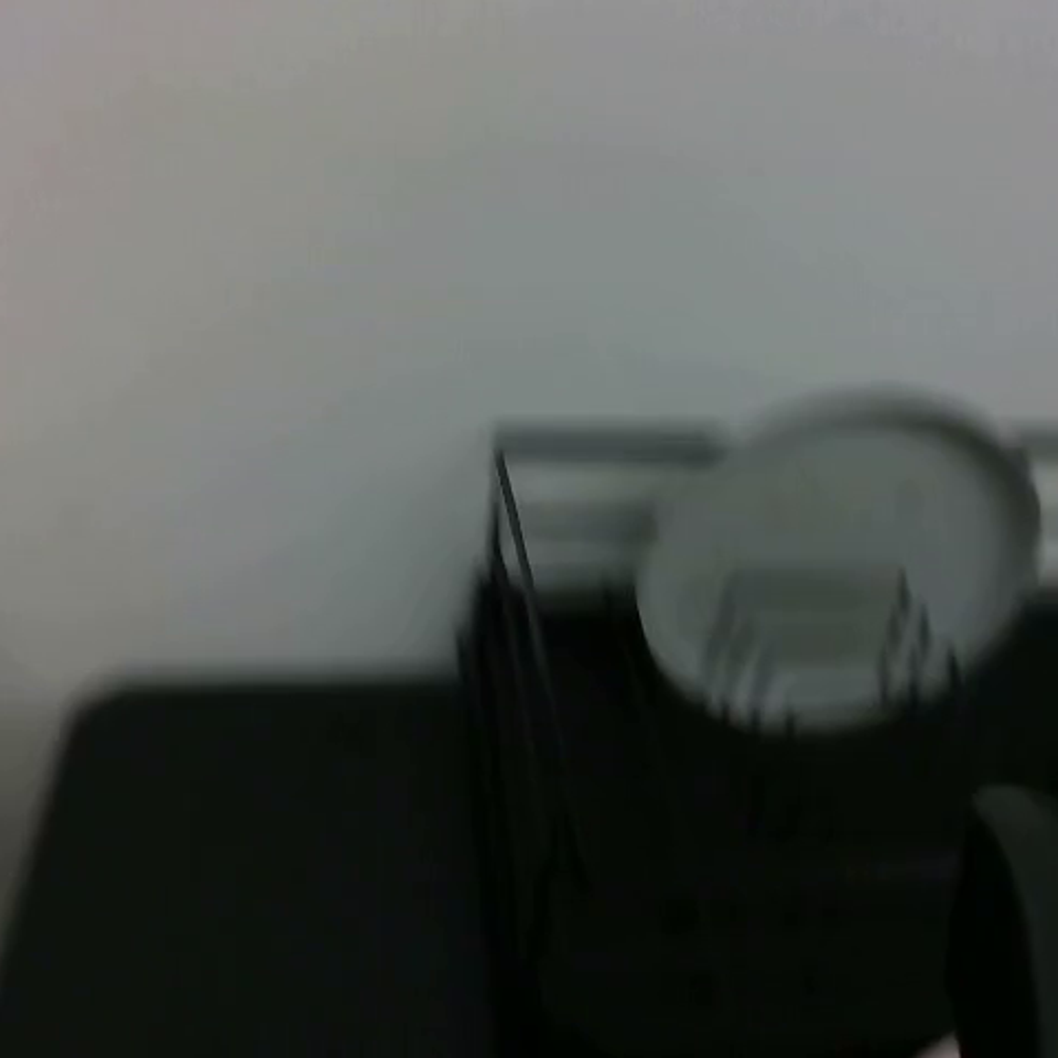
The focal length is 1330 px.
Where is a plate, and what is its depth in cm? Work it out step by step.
Pixel: (849, 560)
Edges: (684, 689), (1006, 439)
Apparent span = √((1006 - 684)² + (689 - 439)²) = 408 px
Real span ≈ 19.6 cm
Distance = focal length · real span / apparent span = 1330 · 19.6 / 408 = 63.9 cm
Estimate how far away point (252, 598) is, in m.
0.72
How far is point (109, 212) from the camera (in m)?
0.59
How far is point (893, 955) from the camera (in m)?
0.58
